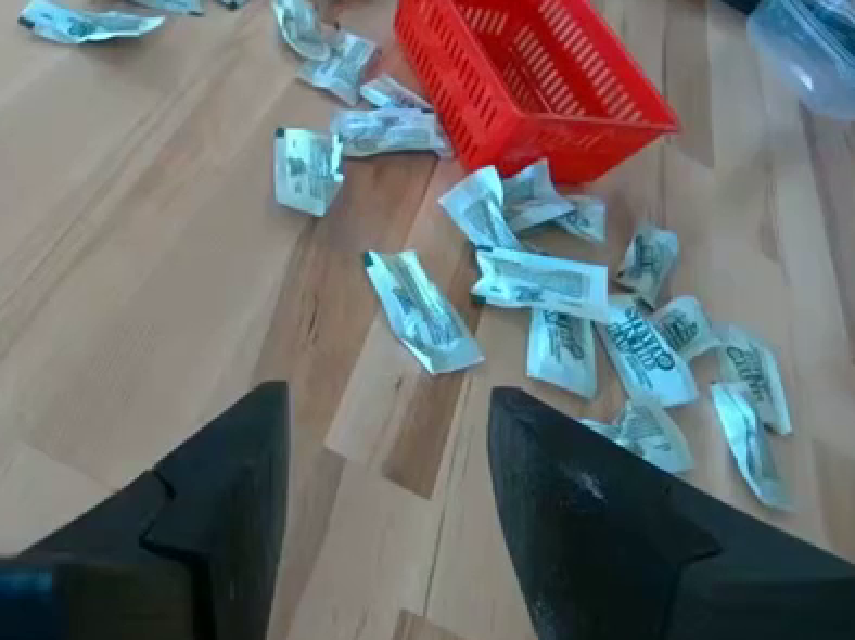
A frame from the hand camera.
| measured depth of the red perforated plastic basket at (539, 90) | 43.7 cm. |
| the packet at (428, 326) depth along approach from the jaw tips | 17.9 cm. |
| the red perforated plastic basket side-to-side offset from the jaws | 11.6 cm right. |
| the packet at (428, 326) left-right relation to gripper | Right. |
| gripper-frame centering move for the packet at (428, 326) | 2.9 cm right, 5.6 cm down. |
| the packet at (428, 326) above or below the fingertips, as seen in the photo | Above. |
